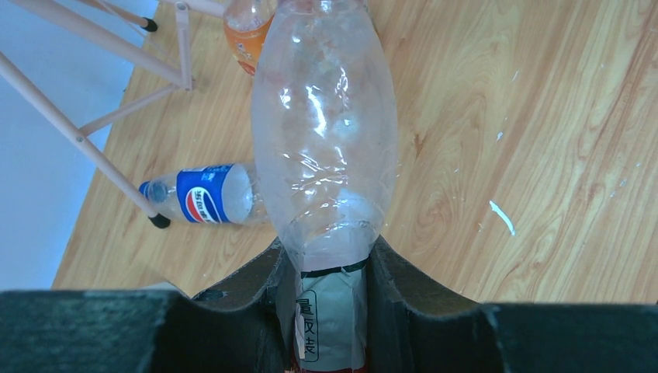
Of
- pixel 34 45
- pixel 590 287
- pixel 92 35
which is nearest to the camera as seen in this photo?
pixel 590 287

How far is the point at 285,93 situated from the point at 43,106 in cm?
33.7

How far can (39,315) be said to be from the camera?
0.108 ft

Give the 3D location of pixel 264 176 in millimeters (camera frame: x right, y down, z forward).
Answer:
(-22, -4, 103)

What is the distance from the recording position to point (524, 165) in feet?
0.922

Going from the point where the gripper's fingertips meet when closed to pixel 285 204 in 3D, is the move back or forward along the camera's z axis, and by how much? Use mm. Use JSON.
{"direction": "back", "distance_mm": 52}

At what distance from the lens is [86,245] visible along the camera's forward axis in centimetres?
53.7

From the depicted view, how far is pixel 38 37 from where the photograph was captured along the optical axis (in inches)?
18.34

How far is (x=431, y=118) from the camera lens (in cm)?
32.1

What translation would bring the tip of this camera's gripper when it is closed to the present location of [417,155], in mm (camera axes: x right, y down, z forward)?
(80, -50, 173)

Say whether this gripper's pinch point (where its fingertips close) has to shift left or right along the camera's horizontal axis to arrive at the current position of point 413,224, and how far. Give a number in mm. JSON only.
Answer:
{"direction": "right", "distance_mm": 75}

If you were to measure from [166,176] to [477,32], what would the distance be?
1.306 feet

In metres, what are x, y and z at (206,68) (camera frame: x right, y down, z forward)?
(-0.183, -0.172, 0.474)

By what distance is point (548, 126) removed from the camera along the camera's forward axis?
27.7cm

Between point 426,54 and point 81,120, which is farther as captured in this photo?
point 81,120

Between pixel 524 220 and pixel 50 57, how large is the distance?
0.644 metres

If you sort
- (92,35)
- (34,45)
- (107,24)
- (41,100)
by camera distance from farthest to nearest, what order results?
(107,24), (34,45), (92,35), (41,100)

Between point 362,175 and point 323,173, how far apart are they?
1.2 cm

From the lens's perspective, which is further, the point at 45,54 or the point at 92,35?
the point at 45,54

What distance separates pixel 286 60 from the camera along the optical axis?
96 millimetres

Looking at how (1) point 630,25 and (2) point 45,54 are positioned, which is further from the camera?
(2) point 45,54

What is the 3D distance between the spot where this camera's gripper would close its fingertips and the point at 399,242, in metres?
0.182

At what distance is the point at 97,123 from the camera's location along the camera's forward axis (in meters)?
0.365

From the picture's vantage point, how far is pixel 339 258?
0.096 meters

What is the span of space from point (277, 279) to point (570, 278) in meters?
0.265

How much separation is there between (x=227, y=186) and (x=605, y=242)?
0.338 m

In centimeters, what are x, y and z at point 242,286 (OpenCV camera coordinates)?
(-2.2, 2.3, 7.8)
